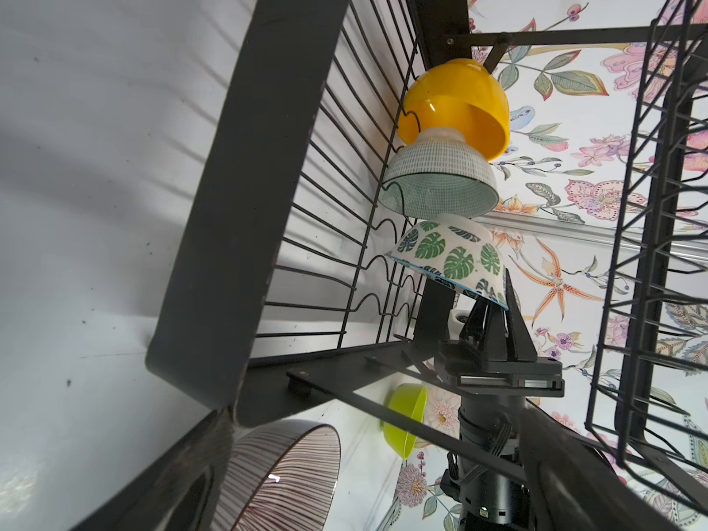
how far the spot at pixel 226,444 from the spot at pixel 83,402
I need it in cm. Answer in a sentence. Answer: The distance of the spot at pixel 226,444 from the spot at pixel 83,402 is about 7.3 centimetres.
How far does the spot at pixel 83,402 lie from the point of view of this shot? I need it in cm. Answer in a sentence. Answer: The spot at pixel 83,402 appears at a camera distance of 12.7 centimetres.
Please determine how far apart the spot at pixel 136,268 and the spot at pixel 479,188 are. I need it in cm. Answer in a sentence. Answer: In the real scene, the spot at pixel 136,268 and the spot at pixel 479,188 are separated by 25.9 centimetres, point to point.
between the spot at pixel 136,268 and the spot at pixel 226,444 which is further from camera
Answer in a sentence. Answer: Looking at the spot at pixel 136,268 and the spot at pixel 226,444, the one further back is the spot at pixel 136,268.
